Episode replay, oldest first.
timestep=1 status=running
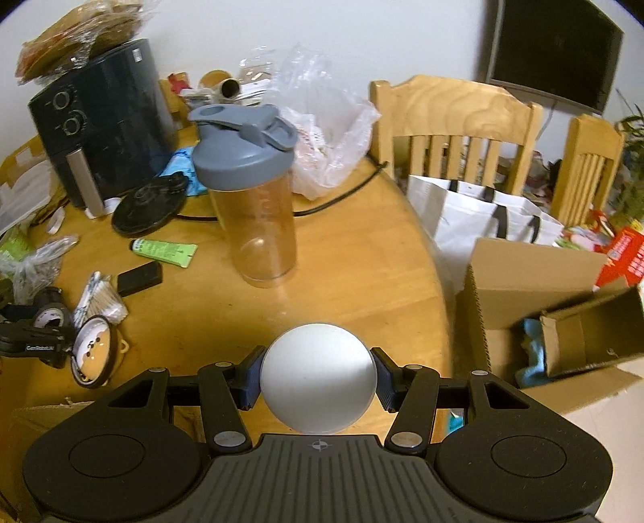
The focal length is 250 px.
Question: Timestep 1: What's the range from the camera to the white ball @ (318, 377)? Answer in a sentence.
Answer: The camera is 4.2 inches from the white ball @ (318, 377).

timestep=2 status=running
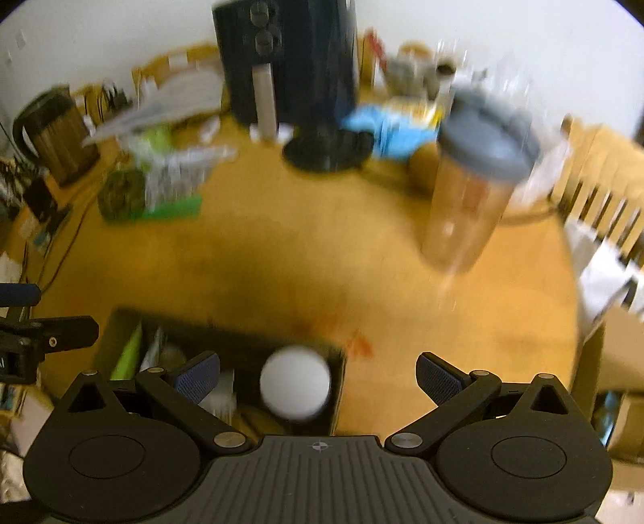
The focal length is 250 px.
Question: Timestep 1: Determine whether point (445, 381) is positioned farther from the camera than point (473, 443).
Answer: yep

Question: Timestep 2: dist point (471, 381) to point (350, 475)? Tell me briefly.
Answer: About 2.6 inches.

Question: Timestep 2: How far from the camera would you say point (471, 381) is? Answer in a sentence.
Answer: Its depth is about 3.2 inches.

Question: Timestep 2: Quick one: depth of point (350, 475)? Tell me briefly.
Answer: Depth: 1.7 inches.

